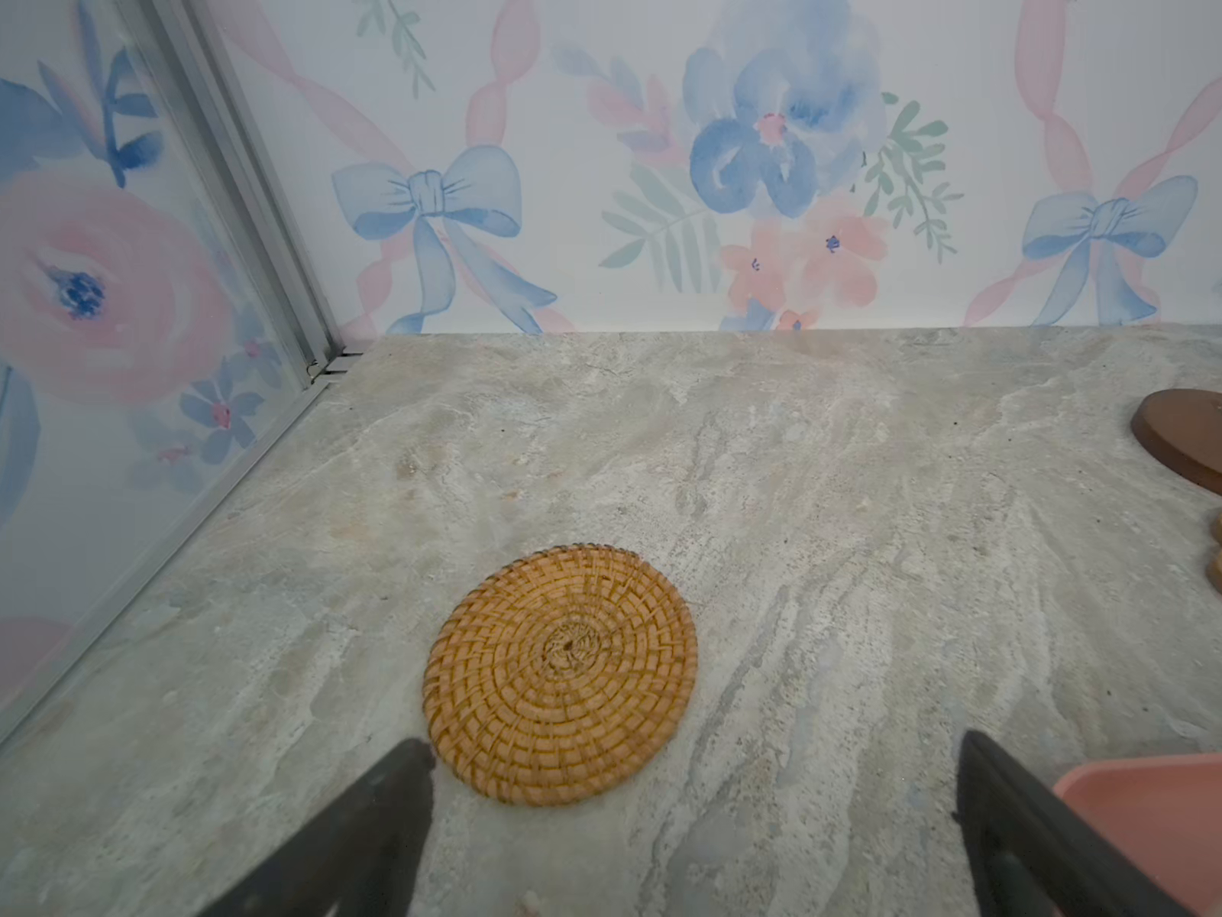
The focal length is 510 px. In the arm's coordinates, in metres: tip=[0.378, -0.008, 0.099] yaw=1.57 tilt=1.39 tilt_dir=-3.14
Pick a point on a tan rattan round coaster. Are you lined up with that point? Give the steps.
Tan rattan round coaster: pixel (561, 666)
Going straight down, the gripper lands at: (690, 915)
Gap right in the picture ≈ -0.051 m
Gap up in the picture ≈ 0.073 m
Picture right, in the arm's axes = (cos(yaw), sin(yaw)) = (cos(1.57), sin(1.57)) = (0.001, 1.000)
Picture up, in the arm's axes = (-sin(yaw), cos(yaw)) = (-1.000, 0.001)
Move = gap right × picture right + gap up × picture up = -0.051 × (0.001, 1.000) + 0.073 × (-1.000, 0.001) = (-0.073, -0.051) m
New position = tip + move = (0.378, -0.008) + (-0.073, -0.051) = (0.305, -0.059) m
Distance to move = √((-0.073)² + (-0.051)²) = 0.089 m
Lined up (within 0.02 m)? 0.089 ≥ 0.02, so no
